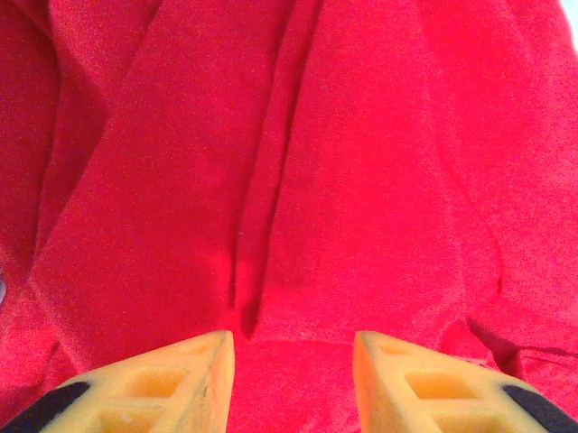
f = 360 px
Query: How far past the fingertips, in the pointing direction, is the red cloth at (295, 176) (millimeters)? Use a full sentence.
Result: Along where the gripper points, the separation between its tips and the red cloth at (295, 176) is 35 mm.
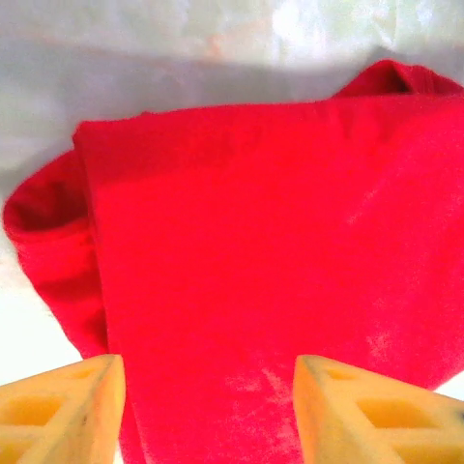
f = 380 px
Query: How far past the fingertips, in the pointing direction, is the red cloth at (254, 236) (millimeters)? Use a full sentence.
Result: Along where the gripper points, the separation between its tips and the red cloth at (254, 236) is 65 mm.
